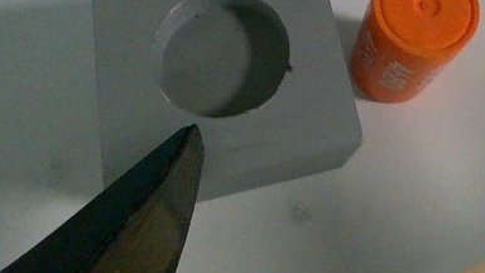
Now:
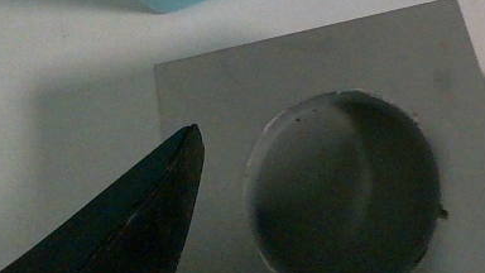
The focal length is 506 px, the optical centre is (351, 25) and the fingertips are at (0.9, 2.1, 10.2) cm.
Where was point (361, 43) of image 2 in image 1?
out of view
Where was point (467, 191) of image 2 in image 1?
[308, 55]
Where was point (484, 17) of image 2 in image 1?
out of view
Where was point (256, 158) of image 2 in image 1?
[163, 32]
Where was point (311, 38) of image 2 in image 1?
out of view
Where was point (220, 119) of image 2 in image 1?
[137, 4]
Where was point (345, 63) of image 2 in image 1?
out of view
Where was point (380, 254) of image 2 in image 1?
[246, 97]
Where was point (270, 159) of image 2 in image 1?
[175, 40]
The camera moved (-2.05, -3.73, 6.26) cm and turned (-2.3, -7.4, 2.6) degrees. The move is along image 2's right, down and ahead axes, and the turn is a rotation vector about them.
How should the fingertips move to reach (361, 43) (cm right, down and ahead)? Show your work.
Same point in image 1: out of view, so can't triangulate
Depth ≈ 14.1 cm
Right of the camera = (x − centre x) × depth / focal length = (361 − 351) × 14.1 / 506 = 0.3 cm
Down from the camera = (y − centre y) × depth / focal length = (43 − 25) × 14.1 / 506 = 0.5 cm
Offset = (right, down, depth) − fingertips = (0.3, 0.5, 14.1) − (0.9, 2.1, 10.2) = (-0.6, -1.6, 3.9) cm
If I closed now, would that point be between the fingertips? no
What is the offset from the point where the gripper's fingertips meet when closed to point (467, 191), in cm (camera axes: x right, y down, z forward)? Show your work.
Same point in image 1: (308, 55)
Lens distortion: small
Corrected for the turn = (308, 55) rotated by (2.3, 7.4, -2.6) degrees = (374, 35)
Disparity in y = 35 − 191 = -156 px
Pixels from centre = 35 − 25 = 10 px
Depth = (focal length × move down − pixels from centre × move ahead) / disparity = (506 × (-3.73) − 10 × 6.26) / (-156) = (-1887.38 − 62.6) / (-156) = -1949.98 / (-156) = 12.5 cm
Right of the camera = (x − centre x) × depth / focal length = (467 − 351) × 12.5 / 506 = 2.9 cm
Down from the camera = (y − centre y) × depth / focal length = (191 − 25) × 12.5 / 506 = 4.1 cm
Offset = (right, down, depth) − fingertips = (2.9, 4.1, 12.5) − (0.9, 2.1, 10.2) = (2.0, 2.0, 2.3) cm
If I closed now, would that point be between the fingertips? no
